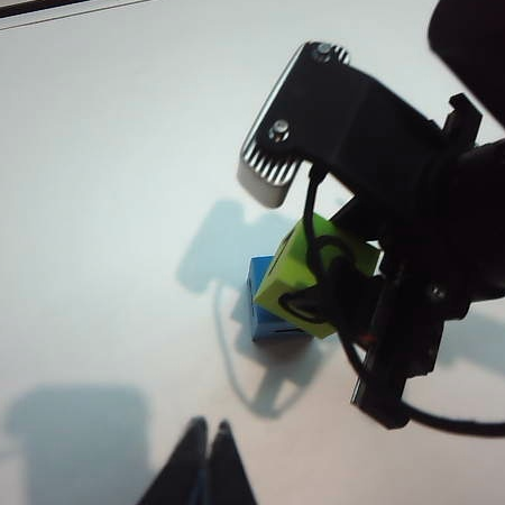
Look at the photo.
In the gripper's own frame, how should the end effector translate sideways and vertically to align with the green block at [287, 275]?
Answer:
right: 0.023 m, down: 0.076 m
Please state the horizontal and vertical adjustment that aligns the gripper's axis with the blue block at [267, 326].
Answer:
right: 0.012 m, down: 0.154 m
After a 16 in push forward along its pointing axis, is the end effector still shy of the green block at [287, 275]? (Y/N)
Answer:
N
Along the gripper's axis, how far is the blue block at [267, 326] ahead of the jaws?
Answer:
0.225 m
